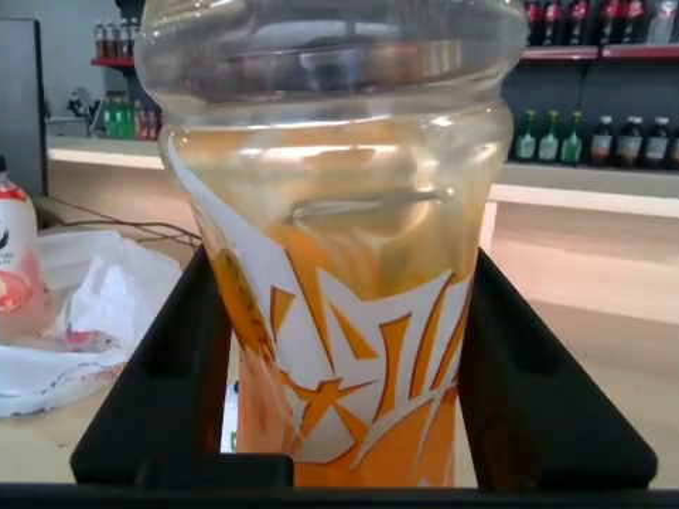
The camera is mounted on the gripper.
Input: Say the depth of point 201,422. (in inches)
Output: 2.9in.
Input: Could you estimate how far point 48,335 is from the camera in inches?
Output: 20.7in.
Input: How far off is point 169,265 from whoever took this picture in inches?
Output: 21.4in.
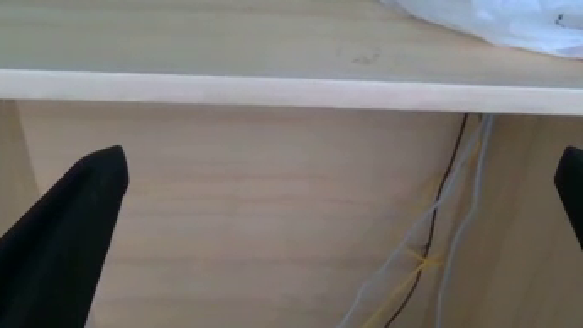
Input: Say the depth of point 154,208. (in inches)
Output: 38.7in.
Input: Could you estimate how far point 127,288 is from the camera in inches?
Output: 43.5in.
Input: How far off is point 479,261 from whoever took this picture in inches?
Output: 35.9in.
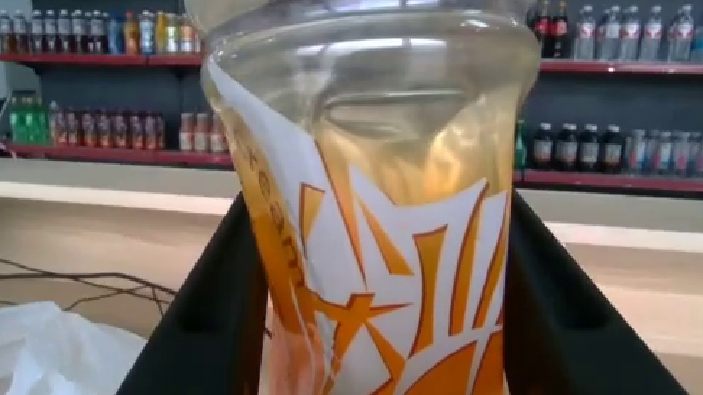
Input: Say the depth of point 203,109. (in inches)
Output: 84.8in.
Input: Could you estimate how far point 9,135 is from the camera in inches?
Output: 72.8in.
Input: How far off is point 101,60 from whoever took this picture in inches?
Output: 75.4in.
